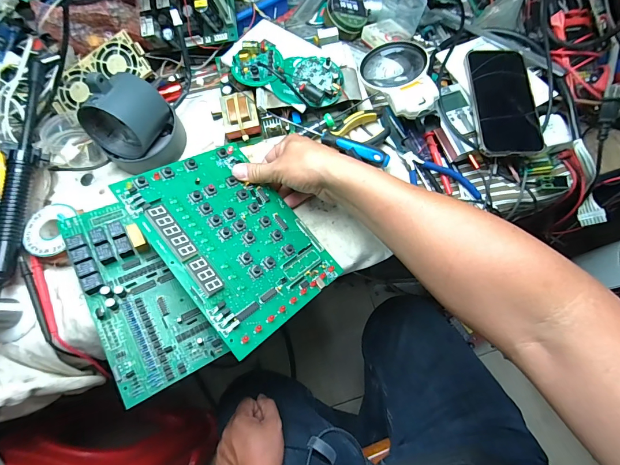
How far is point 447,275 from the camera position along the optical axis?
278mm

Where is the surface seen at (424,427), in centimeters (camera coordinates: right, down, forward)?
(16.6, 28.1, 47.6)

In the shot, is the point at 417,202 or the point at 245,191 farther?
the point at 245,191

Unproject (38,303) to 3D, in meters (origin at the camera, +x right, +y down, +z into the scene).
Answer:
(-0.322, 0.085, 0.391)

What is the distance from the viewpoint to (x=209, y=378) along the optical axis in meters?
0.972

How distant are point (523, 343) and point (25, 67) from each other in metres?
0.650

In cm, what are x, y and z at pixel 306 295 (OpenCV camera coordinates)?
(-0.3, 6.9, 36.1)

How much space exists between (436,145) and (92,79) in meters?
0.425

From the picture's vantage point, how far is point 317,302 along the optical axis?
1047mm

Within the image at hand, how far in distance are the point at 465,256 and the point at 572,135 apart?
11.94 inches

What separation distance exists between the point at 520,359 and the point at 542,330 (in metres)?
0.031

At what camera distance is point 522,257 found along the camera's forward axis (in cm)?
24.8

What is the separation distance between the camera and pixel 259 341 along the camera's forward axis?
0.318 m

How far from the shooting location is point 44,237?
0.398 meters

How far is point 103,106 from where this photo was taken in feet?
1.225

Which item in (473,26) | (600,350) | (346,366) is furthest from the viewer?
(346,366)

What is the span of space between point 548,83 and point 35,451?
3.199ft

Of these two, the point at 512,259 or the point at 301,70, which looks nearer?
the point at 512,259

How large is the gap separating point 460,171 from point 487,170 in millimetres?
33

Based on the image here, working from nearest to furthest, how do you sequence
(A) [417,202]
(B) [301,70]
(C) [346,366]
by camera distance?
(A) [417,202]
(B) [301,70]
(C) [346,366]

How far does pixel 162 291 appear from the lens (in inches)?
14.98

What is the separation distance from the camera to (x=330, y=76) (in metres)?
0.443

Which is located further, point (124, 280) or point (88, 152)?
point (88, 152)
